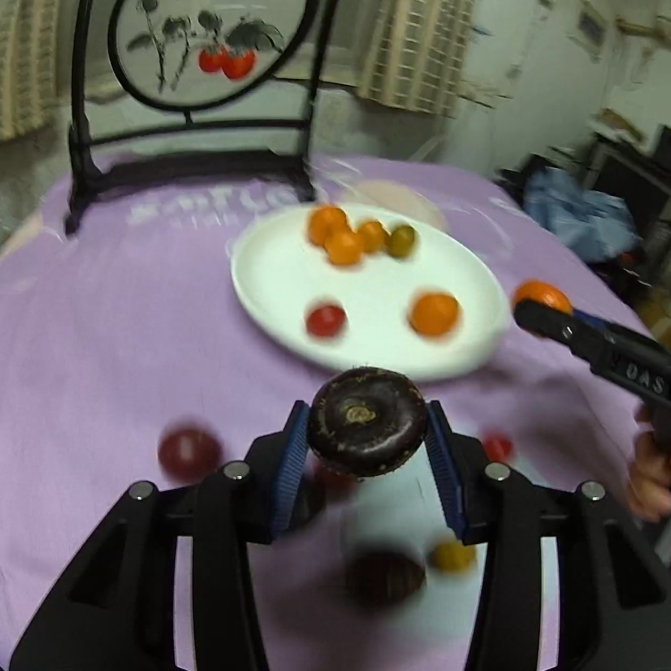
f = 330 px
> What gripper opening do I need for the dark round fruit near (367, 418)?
about 3.9 cm
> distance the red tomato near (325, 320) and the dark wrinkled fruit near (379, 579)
about 16.8 cm
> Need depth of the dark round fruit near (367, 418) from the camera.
about 10.6 cm
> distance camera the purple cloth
about 19.3 cm
